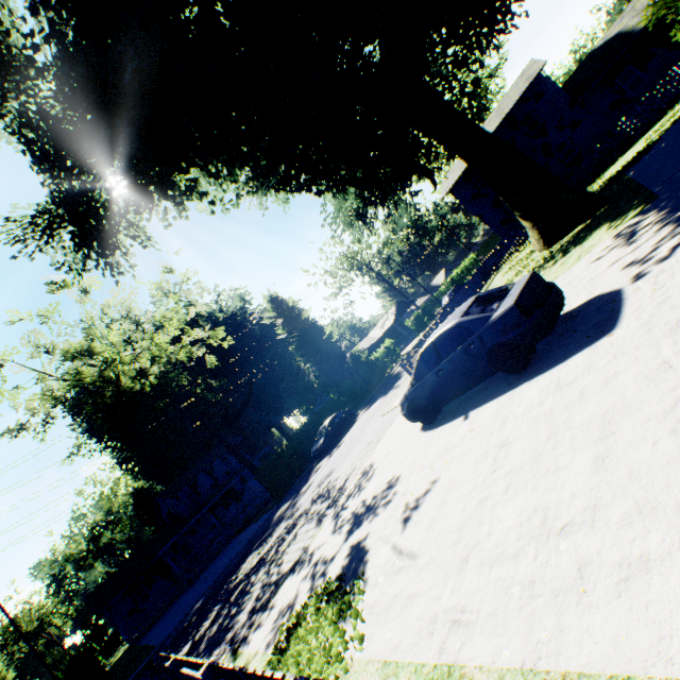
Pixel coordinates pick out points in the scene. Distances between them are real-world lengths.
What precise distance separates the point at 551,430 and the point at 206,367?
5025cm

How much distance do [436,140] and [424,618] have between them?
59.4ft

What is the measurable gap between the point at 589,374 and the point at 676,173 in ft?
25.8

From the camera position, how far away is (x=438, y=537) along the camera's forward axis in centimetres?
447

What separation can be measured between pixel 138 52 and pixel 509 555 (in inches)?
542

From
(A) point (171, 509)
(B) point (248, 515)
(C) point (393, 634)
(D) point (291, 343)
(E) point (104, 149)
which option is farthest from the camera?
(D) point (291, 343)

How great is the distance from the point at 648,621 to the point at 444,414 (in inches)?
260

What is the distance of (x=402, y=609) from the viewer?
3.91m

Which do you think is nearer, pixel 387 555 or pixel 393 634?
pixel 393 634

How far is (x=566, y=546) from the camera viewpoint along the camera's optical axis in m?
2.81

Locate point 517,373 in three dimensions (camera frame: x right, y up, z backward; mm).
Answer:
(3470, -653, -6629)

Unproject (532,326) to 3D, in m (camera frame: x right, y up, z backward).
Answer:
(3.44, 0.24, -6.06)

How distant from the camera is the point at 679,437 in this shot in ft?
9.02

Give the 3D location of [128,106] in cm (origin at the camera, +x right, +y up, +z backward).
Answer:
(-802, 882, -1286)

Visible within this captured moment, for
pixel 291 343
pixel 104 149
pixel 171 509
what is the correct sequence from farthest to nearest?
pixel 291 343 > pixel 171 509 > pixel 104 149

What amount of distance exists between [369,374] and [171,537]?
25995mm

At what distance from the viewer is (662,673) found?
5.81ft

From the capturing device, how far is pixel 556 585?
262 cm

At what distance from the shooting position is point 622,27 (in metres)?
23.8

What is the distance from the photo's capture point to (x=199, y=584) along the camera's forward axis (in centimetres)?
2647

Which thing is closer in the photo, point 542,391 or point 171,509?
point 542,391

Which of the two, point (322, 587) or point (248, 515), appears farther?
point (248, 515)

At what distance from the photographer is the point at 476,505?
4.32m
